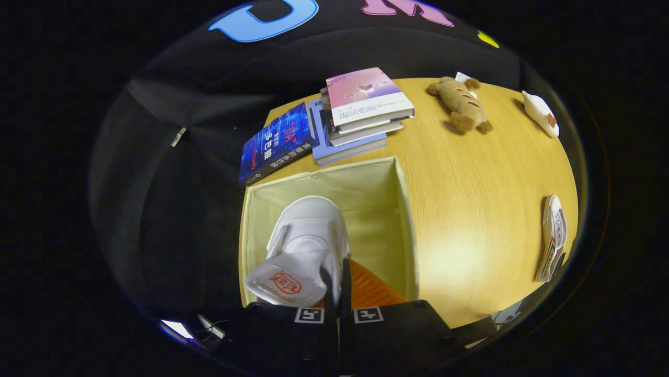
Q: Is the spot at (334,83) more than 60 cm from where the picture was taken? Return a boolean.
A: false
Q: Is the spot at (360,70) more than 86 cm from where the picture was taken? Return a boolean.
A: false
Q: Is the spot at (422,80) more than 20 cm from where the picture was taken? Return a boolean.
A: true
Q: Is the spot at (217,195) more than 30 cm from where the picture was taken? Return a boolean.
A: true
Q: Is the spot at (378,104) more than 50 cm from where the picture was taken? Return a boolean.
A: false
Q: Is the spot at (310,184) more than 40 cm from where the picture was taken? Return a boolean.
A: false
